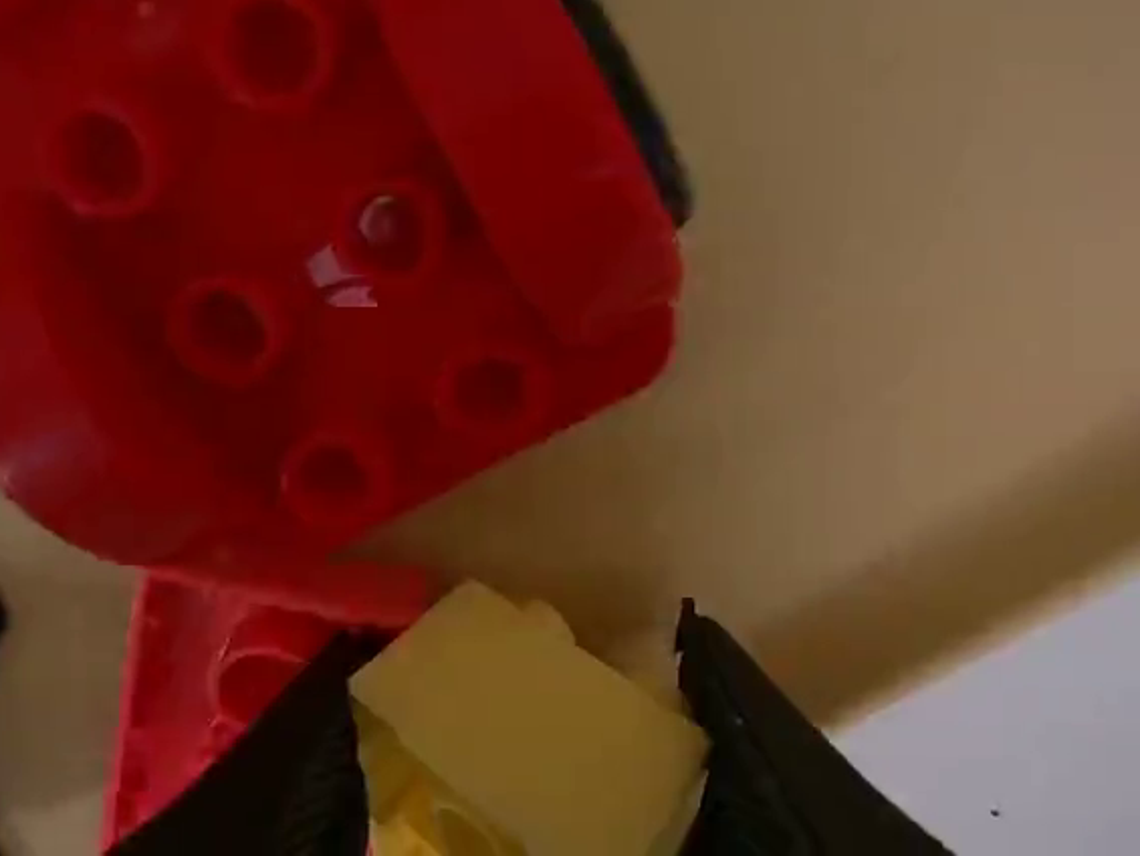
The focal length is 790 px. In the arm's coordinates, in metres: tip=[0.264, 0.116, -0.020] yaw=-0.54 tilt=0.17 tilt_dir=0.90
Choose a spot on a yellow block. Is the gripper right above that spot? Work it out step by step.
Yellow block: at (537, 723)
Going straight down, the gripper lands at: (527, 665)
Offset right in the image ≈ 0.001 m
Offset up in the image ≈ 0.009 m (as if seen from straight overhead; perspective puts the point's pixel below the landing spot)
Image right, in the arm's axes = (cos(yaw), sin(yaw)) = (cos(-0.54), sin(-0.54)) = (0.858, -0.514)
Image up, in the arm's axes = (-sin(yaw), cos(yaw)) = (0.514, 0.858)
Move = offset right × image right + offset up × image up = 0.001 × (0.858, -0.514) + 0.009 × (0.514, 0.858) = (0.005, 0.007) m
Goal = tip + move = (0.264, 0.116) + (0.005, 0.007) = (0.269, 0.123) m
Length of the move = √(0.005² + 0.007²) = 0.009 m
Lined up (within 0.02 m)? 0.009 < 0.02, so yes
